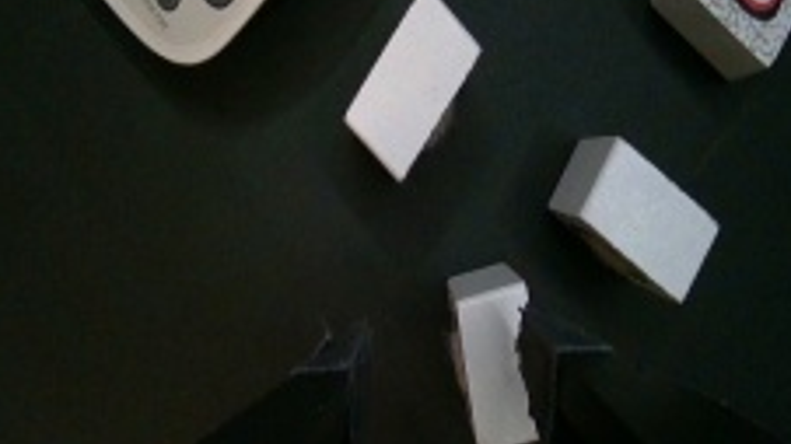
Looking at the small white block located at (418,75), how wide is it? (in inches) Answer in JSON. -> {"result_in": 0.9}
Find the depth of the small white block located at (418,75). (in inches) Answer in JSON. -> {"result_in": 6.8}
